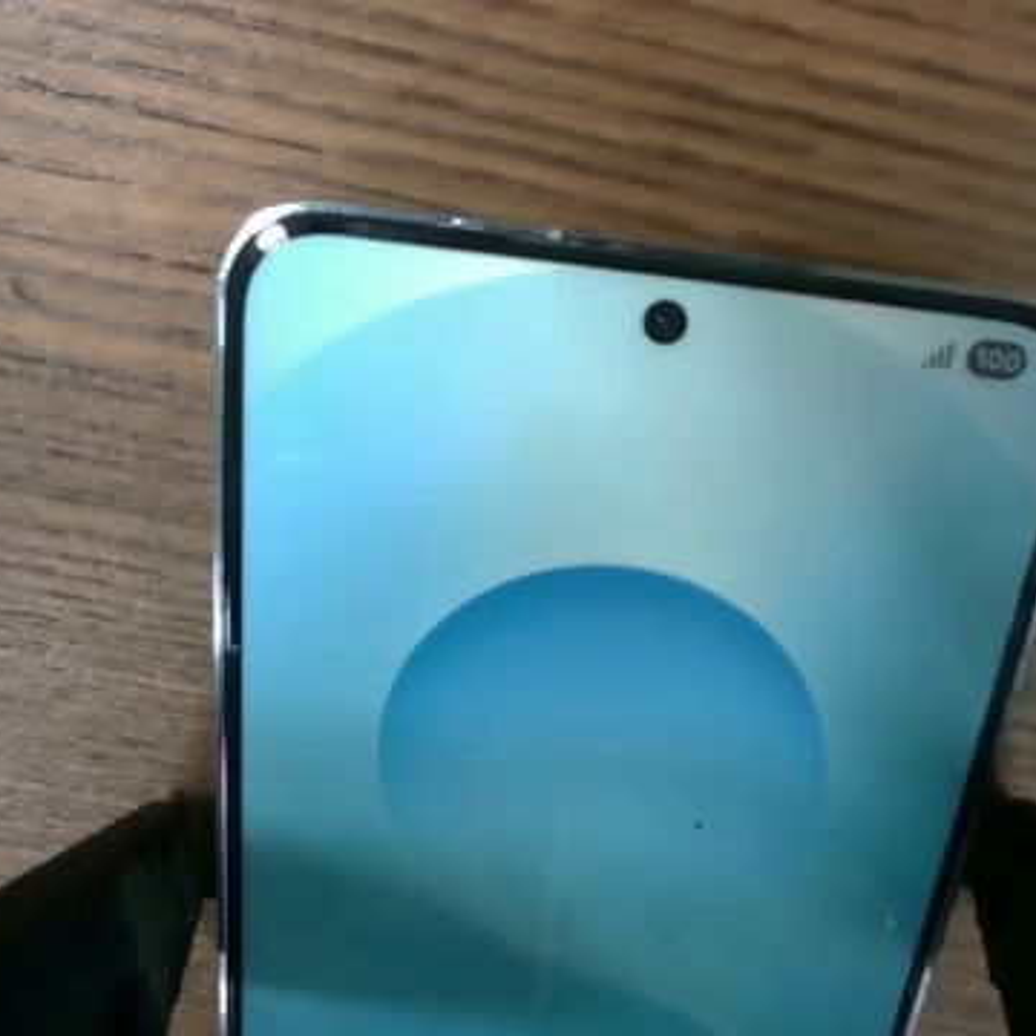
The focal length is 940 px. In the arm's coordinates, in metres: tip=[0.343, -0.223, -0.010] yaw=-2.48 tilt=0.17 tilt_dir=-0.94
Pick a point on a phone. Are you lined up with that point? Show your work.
Phone: pixel (646, 490)
Spot straight below the gripper: (590, 851)
Offset right in the picture ~ 0.005 m
Offset up in the picture ~ 0.041 m
Picture right, in the arm's axes = (cos(yaw), sin(yaw)) = (cos(-2.48), sin(-2.48)) = (-0.789, -0.614)
Picture up, in the arm's axes = (-sin(yaw), cos(yaw)) = (0.614, -0.789)
Move = offset right * picture right + offset up * picture up = 0.005 * (-0.789, -0.614) + 0.041 * (0.614, -0.789) = (0.021, -0.035) m
Goal = tip + move = (0.343, -0.223) + (0.021, -0.035) = (0.364, -0.258) m
Distance to move = sqrt(0.021**2 + (-0.035)**2) = 0.041 m
Lined up (within 0.02 m)? 0.041 >= 0.02, so no
